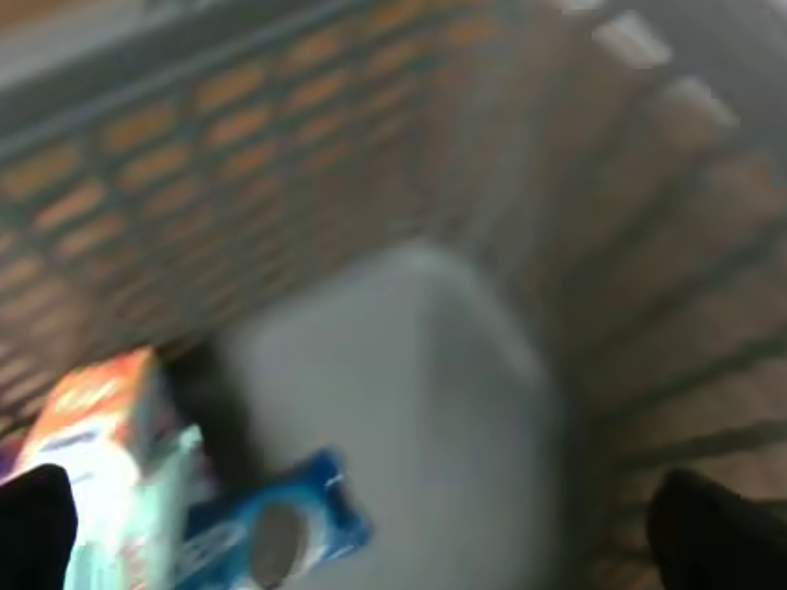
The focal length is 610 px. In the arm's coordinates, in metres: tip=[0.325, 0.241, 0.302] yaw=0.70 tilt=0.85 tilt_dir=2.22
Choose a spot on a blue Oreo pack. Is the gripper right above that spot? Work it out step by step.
Blue Oreo pack: pixel (265, 536)
Spot straight below the gripper: (324, 524)
Gap right in the image ~ -0.030 m
Gap up in the image ~ -0.006 m
Image right, in the arm's axes = (cos(yaw), sin(yaw)) = (cos(0.70), sin(0.70)) = (0.765, 0.644)
Image up, in the arm's axes = (-sin(yaw), cos(yaw)) = (-0.644, 0.765)
Move = gap right * image right + gap up * image up = -0.030 * (0.765, 0.644) + (-0.006) * (-0.644, 0.765) = (-0.019, -0.024) m
Target = tip + move = (0.325, 0.241) + (-0.019, -0.024) = (0.306, 0.217) m
Distance to move = sqrt((-0.019)**2 + (-0.024)**2) = 0.031 m
Lined up (within 0.02 m)? 0.031 >= 0.02, so no
